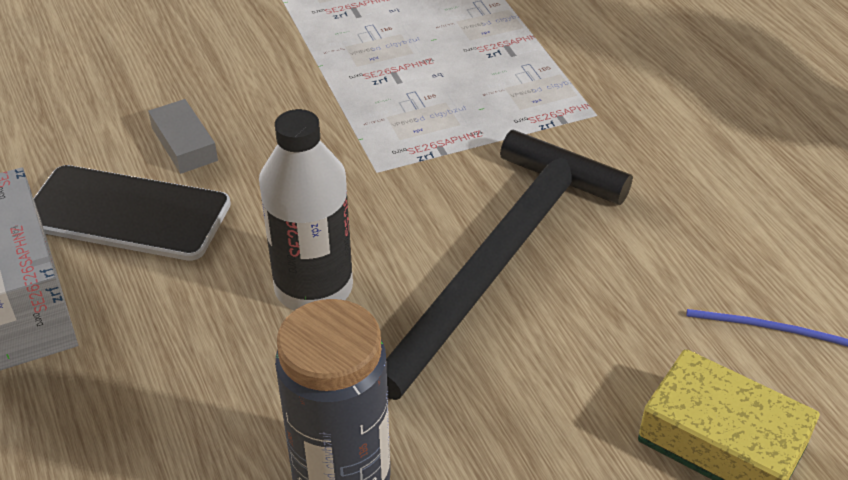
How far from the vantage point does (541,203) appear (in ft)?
2.96

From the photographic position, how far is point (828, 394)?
0.80m

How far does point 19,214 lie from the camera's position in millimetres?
821

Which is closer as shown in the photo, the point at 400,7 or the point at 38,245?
the point at 38,245

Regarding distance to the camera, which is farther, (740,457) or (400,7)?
(400,7)

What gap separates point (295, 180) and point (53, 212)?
26.0cm

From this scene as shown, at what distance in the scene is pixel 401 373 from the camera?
78.0cm

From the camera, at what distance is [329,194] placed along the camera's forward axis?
778 millimetres

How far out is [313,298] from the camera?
839 millimetres

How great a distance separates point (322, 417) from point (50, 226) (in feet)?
1.21

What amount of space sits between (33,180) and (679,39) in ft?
2.01

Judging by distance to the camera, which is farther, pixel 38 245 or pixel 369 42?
pixel 369 42

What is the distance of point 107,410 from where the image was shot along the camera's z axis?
78.7cm

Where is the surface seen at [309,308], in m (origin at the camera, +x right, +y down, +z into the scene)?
(-0.067, 0.040, 0.661)

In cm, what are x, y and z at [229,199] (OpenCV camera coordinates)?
(-15.9, -3.3, 92.9)

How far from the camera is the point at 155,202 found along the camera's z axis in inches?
36.42

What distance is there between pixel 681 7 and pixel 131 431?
0.69 meters
